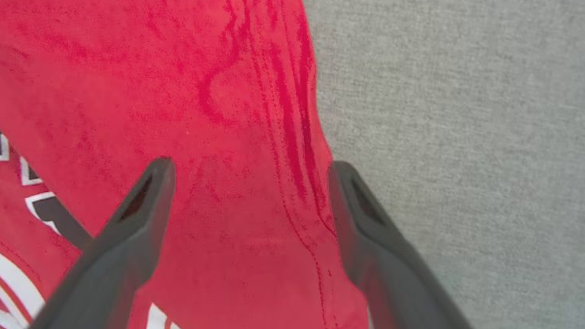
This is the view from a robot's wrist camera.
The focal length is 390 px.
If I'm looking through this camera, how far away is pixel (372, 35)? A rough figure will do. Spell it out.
Eighteen centimetres.
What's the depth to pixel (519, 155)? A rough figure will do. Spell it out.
Nineteen centimetres.
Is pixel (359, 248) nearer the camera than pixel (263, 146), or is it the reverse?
Pixel (359, 248).
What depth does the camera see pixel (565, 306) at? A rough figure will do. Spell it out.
Twenty centimetres.
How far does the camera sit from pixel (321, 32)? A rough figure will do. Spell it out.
Eighteen centimetres.
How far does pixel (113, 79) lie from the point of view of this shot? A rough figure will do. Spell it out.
Seventeen centimetres.
